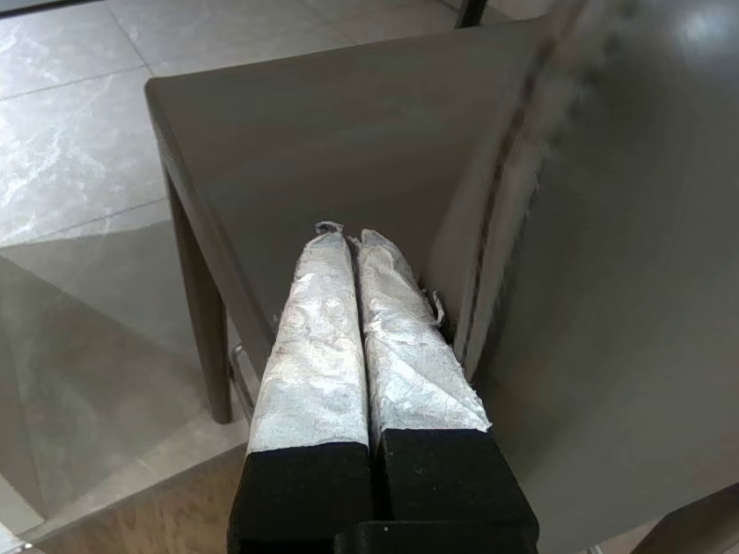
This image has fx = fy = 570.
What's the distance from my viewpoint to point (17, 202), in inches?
46.5in
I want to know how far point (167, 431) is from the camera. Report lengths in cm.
86.1cm
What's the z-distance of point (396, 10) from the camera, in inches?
80.2in
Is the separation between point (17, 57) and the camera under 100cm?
no
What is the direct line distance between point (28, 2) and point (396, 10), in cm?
123.7cm
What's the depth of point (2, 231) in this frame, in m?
1.113m
